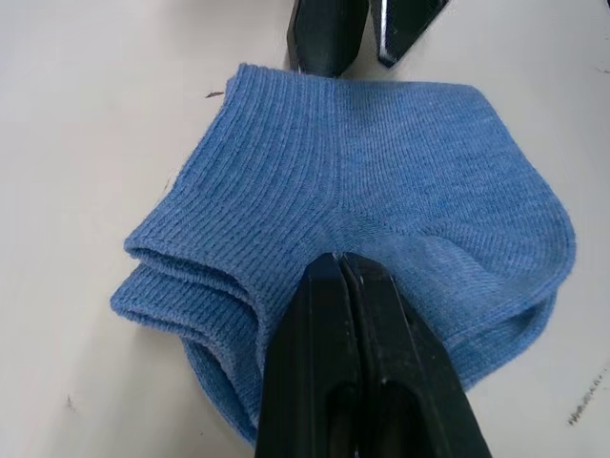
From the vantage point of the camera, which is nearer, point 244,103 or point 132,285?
point 132,285

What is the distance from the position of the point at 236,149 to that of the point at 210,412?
0.07 meters

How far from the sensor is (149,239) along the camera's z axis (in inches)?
3.23

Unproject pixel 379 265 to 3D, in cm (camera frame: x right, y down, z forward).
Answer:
(1.8, 0.8, 8.5)

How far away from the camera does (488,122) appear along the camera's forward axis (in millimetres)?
115

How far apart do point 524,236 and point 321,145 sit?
0.198 feet

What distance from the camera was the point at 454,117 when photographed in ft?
0.39

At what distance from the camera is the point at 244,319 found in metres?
0.08

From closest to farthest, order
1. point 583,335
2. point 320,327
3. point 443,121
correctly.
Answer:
point 320,327, point 583,335, point 443,121

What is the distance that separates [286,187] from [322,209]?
11 mm

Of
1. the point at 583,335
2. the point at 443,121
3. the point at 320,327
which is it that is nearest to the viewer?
the point at 320,327

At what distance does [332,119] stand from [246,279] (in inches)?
2.49

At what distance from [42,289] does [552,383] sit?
0.438 feet

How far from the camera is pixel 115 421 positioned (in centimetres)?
8.8

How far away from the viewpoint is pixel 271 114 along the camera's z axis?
0.11 m

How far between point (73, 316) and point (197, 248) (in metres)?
0.04

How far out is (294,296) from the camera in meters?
0.08

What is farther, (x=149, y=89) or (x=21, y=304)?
(x=149, y=89)

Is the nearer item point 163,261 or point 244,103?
point 163,261

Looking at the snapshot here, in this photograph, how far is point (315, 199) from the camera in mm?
104

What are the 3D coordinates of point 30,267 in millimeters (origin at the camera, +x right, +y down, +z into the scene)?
(-76, 11, 107)

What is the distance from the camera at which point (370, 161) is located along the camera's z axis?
0.11m

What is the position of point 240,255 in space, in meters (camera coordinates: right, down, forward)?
(-0.013, 0.006, 0.085)
